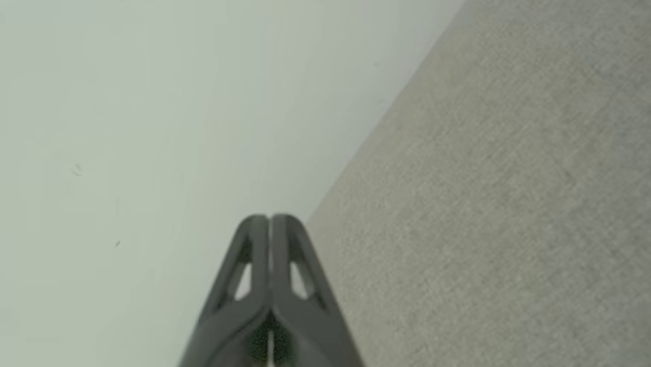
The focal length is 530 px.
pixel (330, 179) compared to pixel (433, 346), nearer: Pixel (433, 346).
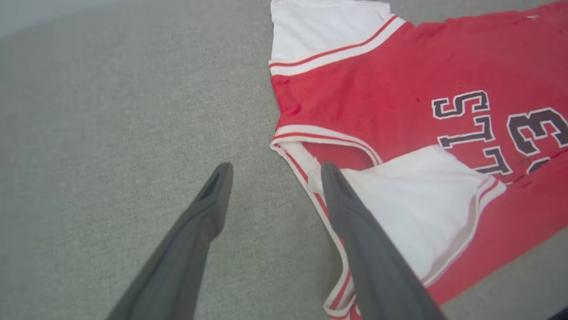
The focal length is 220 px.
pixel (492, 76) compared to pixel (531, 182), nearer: Pixel (531, 182).
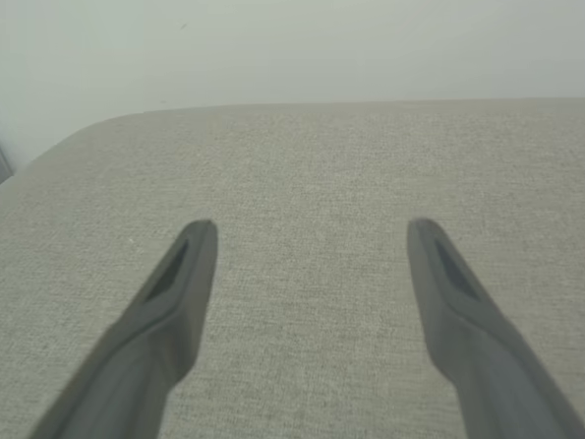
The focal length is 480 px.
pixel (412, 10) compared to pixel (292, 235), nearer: Pixel (292, 235).
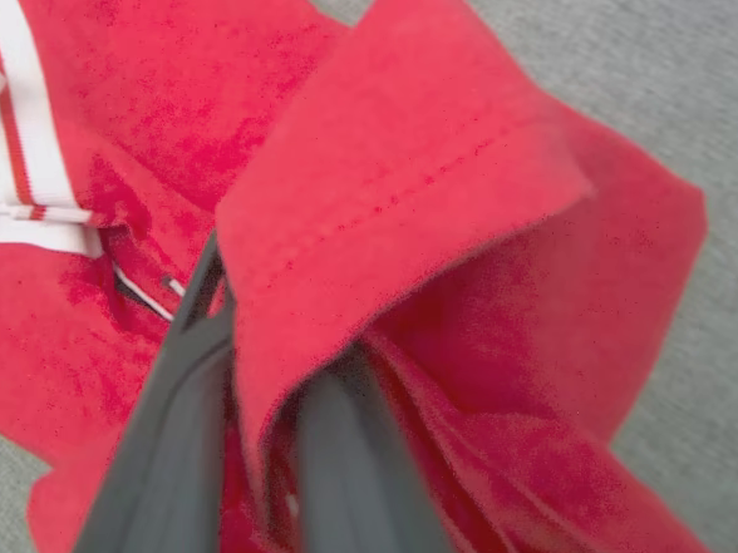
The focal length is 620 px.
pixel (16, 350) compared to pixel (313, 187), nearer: Pixel (313, 187).
